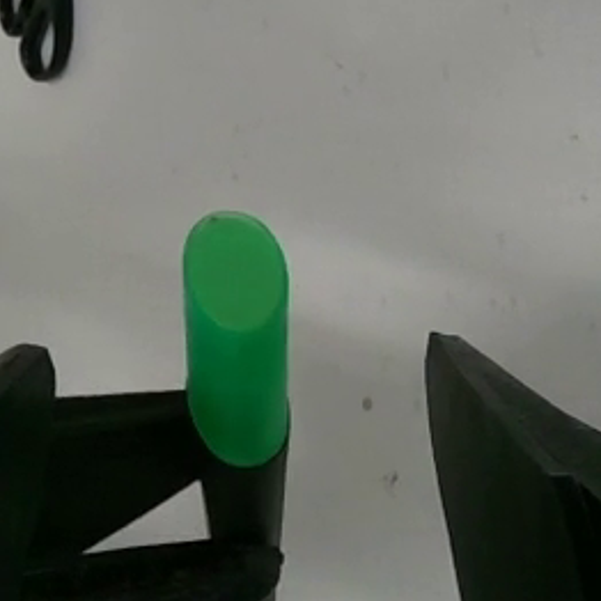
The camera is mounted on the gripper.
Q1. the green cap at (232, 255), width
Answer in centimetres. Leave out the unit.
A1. 1.5

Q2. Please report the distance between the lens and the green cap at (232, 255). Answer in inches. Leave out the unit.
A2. 5.3

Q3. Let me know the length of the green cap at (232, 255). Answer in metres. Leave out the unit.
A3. 0.041

